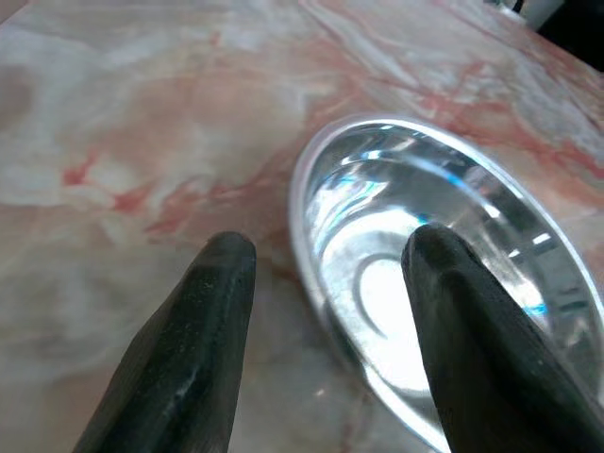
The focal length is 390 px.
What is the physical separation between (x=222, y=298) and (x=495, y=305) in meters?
0.048

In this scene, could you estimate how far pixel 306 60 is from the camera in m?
0.275

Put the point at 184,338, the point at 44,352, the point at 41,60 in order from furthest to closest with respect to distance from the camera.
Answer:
the point at 41,60 > the point at 44,352 > the point at 184,338

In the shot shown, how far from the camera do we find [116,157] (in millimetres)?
166

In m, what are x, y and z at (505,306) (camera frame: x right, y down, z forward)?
(0.035, 0.014, 0.066)

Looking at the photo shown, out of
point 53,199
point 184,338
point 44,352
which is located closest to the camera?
point 184,338

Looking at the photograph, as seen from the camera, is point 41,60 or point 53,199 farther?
point 41,60

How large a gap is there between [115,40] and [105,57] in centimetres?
1.7

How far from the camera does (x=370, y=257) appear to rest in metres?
0.189

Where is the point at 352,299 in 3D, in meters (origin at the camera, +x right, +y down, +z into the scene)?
(0.022, 0.034, 0.175)

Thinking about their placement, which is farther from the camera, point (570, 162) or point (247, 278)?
point (570, 162)

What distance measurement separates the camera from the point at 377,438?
0.464ft

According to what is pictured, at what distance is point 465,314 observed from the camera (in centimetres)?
6.8

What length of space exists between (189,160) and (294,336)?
95mm

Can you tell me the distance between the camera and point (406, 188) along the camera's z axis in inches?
7.87

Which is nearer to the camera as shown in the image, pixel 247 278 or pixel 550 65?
pixel 247 278

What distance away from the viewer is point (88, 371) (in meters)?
0.118

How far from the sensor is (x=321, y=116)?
0.243m

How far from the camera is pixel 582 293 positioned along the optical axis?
0.565 feet

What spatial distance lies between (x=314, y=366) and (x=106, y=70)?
175 millimetres

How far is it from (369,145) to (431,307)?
11.5cm

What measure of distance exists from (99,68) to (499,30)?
1.840ft

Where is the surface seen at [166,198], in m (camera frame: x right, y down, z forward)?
(-0.059, -0.012, 0.164)
